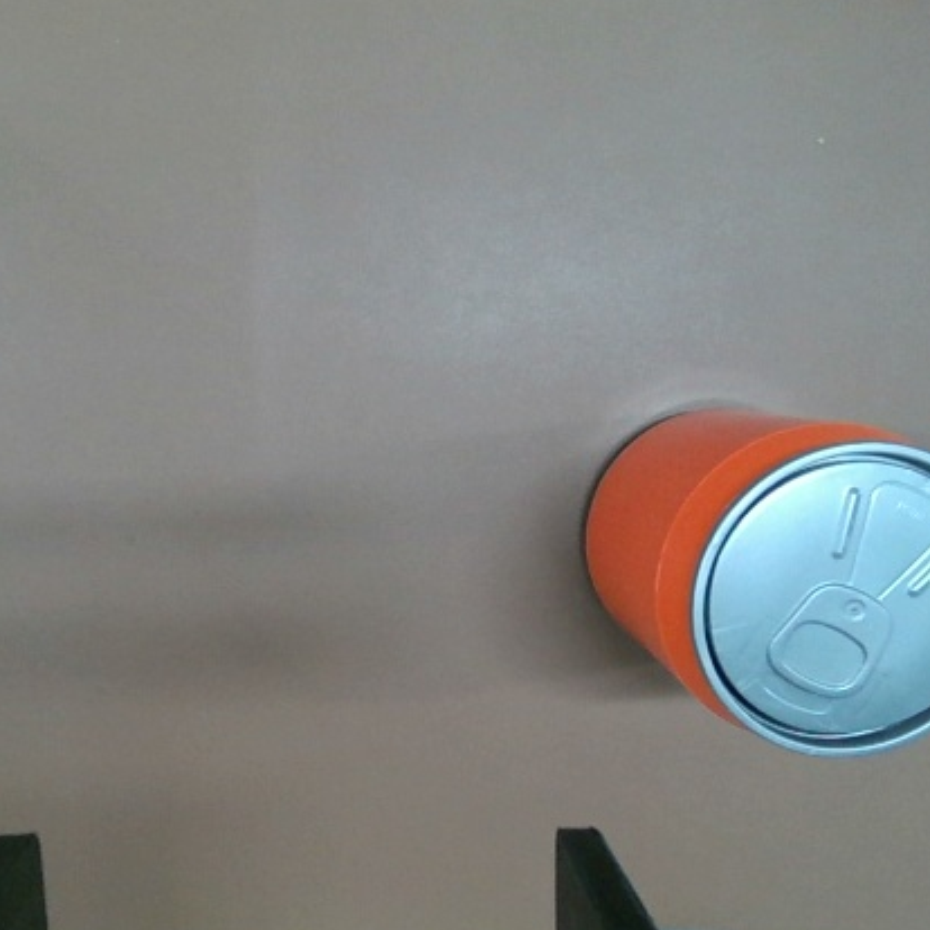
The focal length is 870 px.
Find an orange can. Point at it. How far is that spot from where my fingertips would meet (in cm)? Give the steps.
Where the fingertips would meet: pixel (301, 843), depth ~ 16.4 cm
Orange can: pixel (818, 573), depth ~ 44.9 cm
Ahead = object depth - fingertip depth = 44.9 - 16.4 = 28.5 cm
Right of the fingertips ~ 25.0 cm
Down from the fingertips ~ -3.5 cm
Distance = sqrt(ahead**2 + right**2 + down**2) = sqrt(28.5**2 + 25.0**2 + (-3.5)**2) = 38.1 cm
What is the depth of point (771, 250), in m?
0.606
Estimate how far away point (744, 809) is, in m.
0.681
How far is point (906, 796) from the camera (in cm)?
67.4
